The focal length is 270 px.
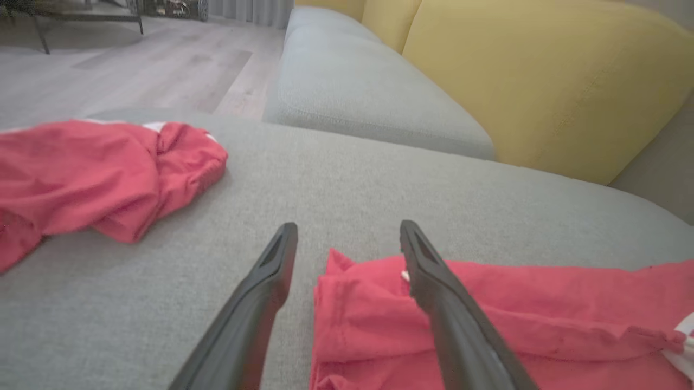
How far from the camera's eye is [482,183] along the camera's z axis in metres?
0.348

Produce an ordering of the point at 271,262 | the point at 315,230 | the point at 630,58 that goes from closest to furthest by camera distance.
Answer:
the point at 271,262 → the point at 315,230 → the point at 630,58

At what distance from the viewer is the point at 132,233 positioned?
0.168m

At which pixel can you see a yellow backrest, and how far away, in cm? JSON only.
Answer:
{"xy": [541, 80], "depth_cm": 59.8}

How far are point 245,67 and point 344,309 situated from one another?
6.368ft

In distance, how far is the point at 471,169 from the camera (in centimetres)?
38.5

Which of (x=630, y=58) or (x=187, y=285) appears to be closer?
(x=187, y=285)

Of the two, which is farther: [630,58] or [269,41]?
[269,41]

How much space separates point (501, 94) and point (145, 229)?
833 millimetres

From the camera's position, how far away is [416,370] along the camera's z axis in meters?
0.151

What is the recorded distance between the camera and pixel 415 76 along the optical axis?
34.46 inches

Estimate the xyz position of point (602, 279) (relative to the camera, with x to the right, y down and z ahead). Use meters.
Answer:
(0.233, 0.067, 0.232)

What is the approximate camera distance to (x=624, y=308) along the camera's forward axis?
0.213 meters

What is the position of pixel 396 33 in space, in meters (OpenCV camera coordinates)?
(0.283, -1.005, 1.513)

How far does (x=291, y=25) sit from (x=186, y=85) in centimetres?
68.6

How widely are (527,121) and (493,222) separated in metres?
0.500

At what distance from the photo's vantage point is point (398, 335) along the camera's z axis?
0.486 feet

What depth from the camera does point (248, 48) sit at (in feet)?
6.856
